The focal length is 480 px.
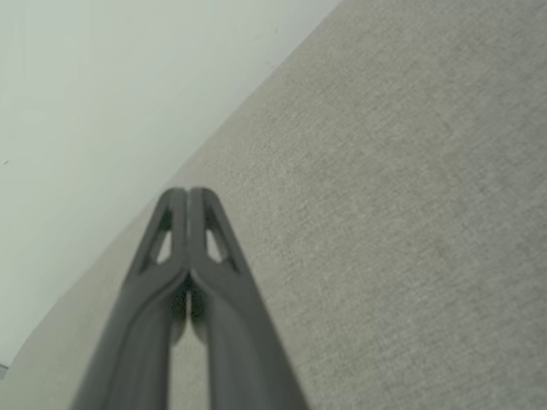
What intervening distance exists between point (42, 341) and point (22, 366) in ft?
0.210

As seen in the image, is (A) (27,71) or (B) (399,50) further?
(A) (27,71)

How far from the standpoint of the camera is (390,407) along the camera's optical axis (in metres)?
0.199

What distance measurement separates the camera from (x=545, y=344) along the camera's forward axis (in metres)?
0.172

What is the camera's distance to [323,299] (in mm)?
245

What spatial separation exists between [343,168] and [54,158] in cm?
54.9

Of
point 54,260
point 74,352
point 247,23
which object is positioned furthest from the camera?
point 54,260

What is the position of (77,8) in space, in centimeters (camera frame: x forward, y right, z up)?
(54.1, -24.1, 24.7)

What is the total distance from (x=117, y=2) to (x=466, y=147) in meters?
0.476

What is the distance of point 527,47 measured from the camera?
22.6 cm

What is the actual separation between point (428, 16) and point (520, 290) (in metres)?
0.177

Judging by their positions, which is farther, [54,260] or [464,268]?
[54,260]

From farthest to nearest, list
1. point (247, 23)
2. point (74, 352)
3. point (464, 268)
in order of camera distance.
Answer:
point (247, 23) > point (74, 352) > point (464, 268)

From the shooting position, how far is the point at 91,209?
2.457 ft

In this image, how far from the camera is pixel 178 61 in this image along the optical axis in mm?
604

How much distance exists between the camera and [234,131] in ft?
1.409

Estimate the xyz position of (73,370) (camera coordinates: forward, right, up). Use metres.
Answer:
(0.448, -0.197, -0.165)

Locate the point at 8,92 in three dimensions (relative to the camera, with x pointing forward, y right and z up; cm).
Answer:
(60.0, -37.0, 15.8)

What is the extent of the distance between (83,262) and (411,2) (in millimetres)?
715

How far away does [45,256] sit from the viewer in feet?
2.664

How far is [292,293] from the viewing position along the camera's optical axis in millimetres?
263

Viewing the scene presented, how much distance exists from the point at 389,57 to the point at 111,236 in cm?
62.3

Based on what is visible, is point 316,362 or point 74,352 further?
point 74,352
